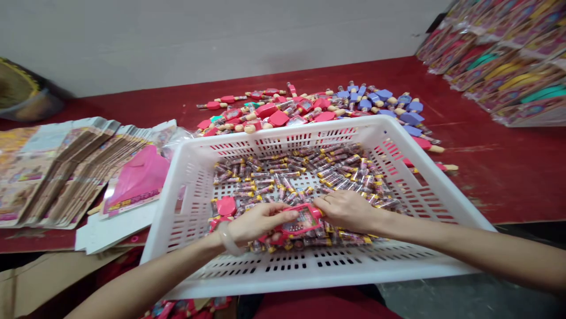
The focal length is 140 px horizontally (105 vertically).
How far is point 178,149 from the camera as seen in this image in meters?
0.374

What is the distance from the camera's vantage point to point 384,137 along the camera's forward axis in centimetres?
39.8

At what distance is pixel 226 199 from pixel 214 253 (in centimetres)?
44.5

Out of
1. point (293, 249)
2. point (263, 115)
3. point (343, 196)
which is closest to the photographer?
point (343, 196)

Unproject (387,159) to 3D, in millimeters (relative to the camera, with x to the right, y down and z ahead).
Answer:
(317, -4, 405)

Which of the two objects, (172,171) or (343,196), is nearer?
(343,196)

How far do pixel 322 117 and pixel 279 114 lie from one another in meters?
0.157

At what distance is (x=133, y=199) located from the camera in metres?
0.493

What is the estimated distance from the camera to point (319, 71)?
87.9 centimetres

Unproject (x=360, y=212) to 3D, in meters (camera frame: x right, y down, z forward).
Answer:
(0.128, 0.110, 0.220)

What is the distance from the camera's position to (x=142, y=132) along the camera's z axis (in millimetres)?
677

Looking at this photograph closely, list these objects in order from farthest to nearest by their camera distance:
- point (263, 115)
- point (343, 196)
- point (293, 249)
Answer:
point (263, 115)
point (293, 249)
point (343, 196)

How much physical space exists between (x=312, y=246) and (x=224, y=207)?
41.2 cm

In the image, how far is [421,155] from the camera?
303 millimetres

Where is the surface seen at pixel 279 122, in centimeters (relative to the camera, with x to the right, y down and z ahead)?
(0.1, -16.1, 44.7)

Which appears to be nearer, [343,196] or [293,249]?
[343,196]

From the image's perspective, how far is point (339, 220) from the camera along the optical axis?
22.0 centimetres

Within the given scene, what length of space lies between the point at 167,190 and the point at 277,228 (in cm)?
27.5

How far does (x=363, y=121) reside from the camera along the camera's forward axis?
394 millimetres

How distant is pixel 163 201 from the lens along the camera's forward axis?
307 mm

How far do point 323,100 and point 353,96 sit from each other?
0.642 feet

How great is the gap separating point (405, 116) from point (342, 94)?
1.004 ft
